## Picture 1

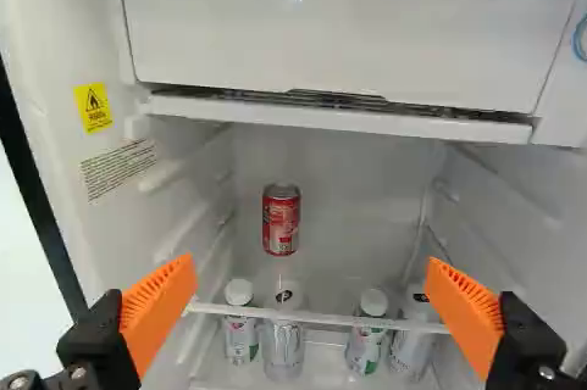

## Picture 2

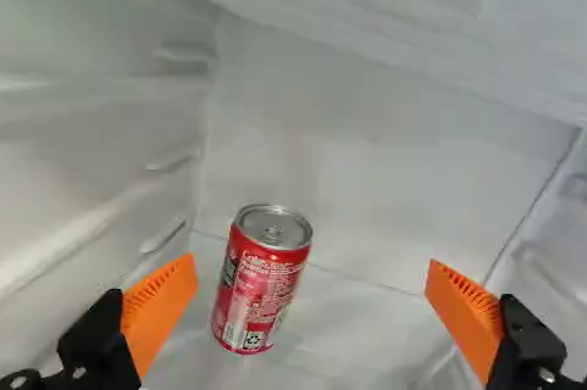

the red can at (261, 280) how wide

2.1 inches

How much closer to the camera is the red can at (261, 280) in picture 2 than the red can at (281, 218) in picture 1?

9.4 inches

